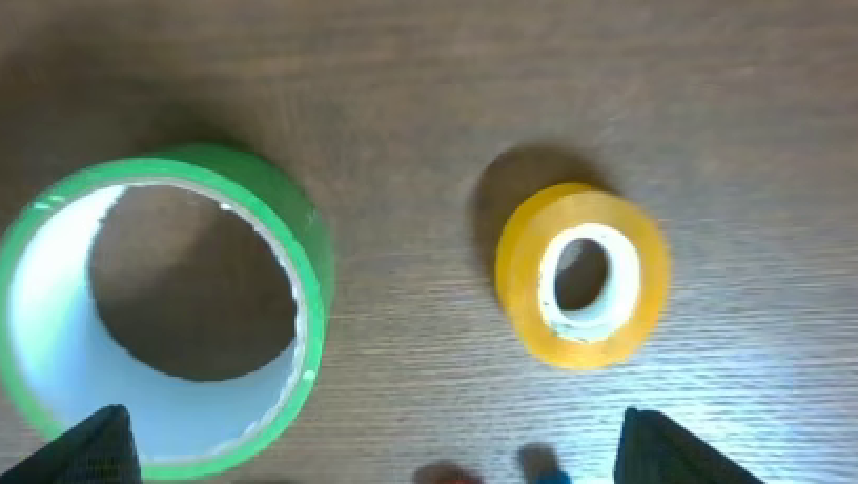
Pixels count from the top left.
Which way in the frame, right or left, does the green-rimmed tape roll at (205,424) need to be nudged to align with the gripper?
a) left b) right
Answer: b)
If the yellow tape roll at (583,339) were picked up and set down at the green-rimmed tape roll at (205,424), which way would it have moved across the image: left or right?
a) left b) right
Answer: a)
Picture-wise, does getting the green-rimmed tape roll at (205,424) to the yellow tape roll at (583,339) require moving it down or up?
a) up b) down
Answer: a)
